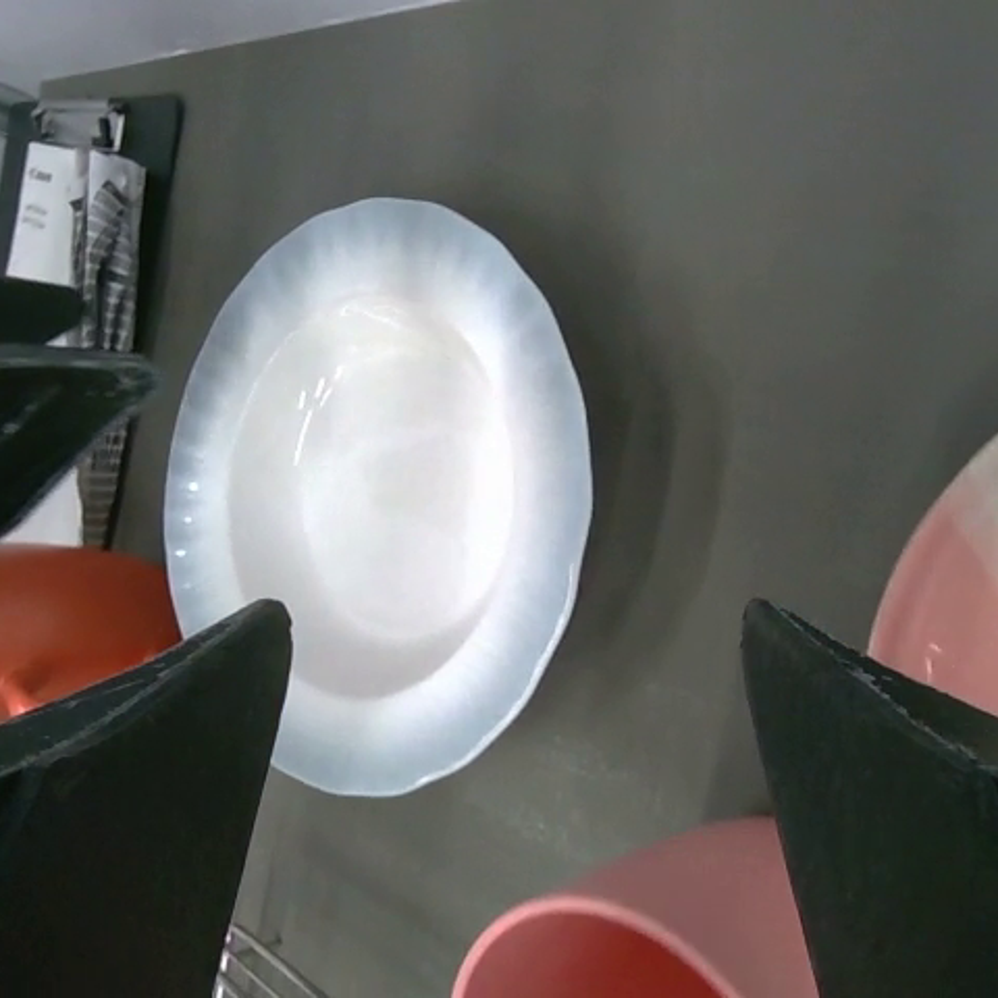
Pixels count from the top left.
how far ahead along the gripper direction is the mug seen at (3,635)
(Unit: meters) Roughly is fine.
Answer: about 0.09m
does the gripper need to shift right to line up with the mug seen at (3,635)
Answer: no
